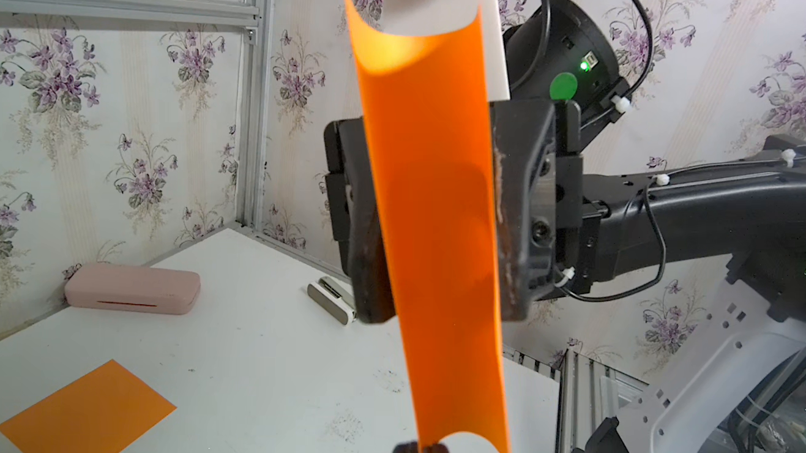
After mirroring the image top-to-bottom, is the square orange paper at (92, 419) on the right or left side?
left
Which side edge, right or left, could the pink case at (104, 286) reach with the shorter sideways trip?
left
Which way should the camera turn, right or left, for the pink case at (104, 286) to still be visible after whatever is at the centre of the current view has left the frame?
left
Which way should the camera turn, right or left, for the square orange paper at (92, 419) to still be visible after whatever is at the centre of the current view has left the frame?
left
